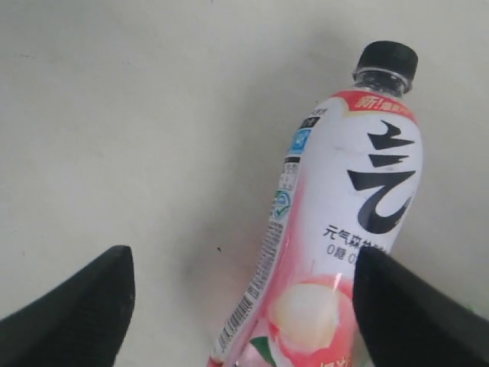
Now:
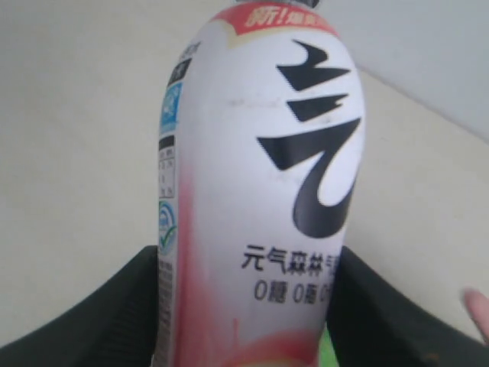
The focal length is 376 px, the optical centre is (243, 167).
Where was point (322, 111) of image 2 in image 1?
moved
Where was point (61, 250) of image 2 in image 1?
[87, 160]
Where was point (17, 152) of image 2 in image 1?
[35, 18]
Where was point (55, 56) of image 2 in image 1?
out of view
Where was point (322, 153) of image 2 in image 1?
moved
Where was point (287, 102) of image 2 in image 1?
moved
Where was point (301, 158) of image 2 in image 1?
moved
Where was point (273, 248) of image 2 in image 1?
moved
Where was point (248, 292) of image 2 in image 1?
moved
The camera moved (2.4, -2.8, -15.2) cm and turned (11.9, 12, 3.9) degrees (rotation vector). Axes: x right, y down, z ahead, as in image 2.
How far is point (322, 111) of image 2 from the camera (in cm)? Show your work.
Match in image 1: it moved, so can't triangulate
Depth by eye ≈ 8.5 cm
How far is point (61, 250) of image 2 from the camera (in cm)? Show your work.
Match in image 1: (87, 160)
Lens distortion: small
Without the rotation = (87, 160) rotated by (-11.9, -12, -3.9) degrees = (-18, 259)
Parallax in x = -18 − 61 = -79 px
Pixels from centre = -18 − 243 = -261 px
Depth = (focal length × move right − pixels from centre × move ahead) / parallax = (376 × 2.4 − (-261) × (-15.2)) / (-79) = (902.4 − 3967.2) / (-79) = -3064.8 / (-79) = 38.8 cm
